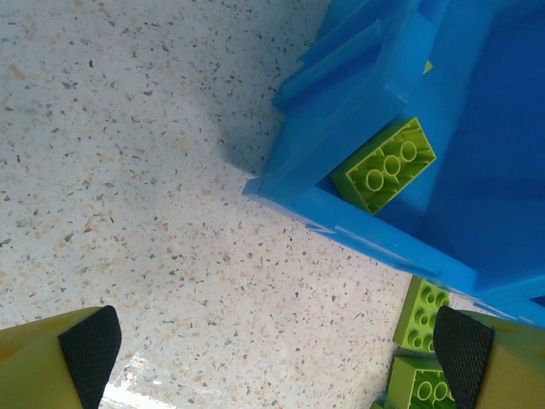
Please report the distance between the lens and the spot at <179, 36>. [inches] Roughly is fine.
It's about 7 inches away.
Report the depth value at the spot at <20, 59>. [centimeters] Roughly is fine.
Close to 15 centimeters.
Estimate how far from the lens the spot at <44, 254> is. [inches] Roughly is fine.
Its depth is about 6 inches.
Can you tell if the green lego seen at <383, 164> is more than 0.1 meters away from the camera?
Yep
